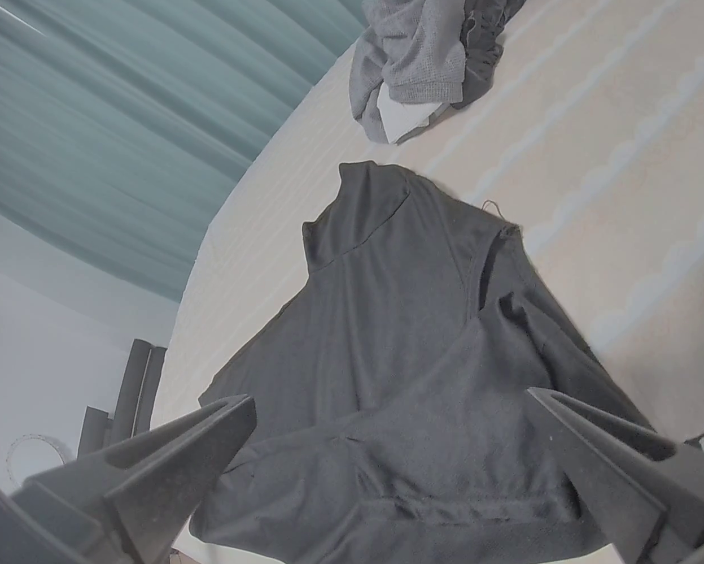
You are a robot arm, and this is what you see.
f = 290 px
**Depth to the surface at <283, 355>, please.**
Looks like 14.1 inches.

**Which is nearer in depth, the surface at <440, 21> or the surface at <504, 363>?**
The closer one is the surface at <504, 363>.

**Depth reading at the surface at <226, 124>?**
Close to 55.7 inches.

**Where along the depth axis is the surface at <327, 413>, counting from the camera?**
10.2 inches.

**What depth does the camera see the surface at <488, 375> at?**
It's roughly 6.3 inches from the lens.

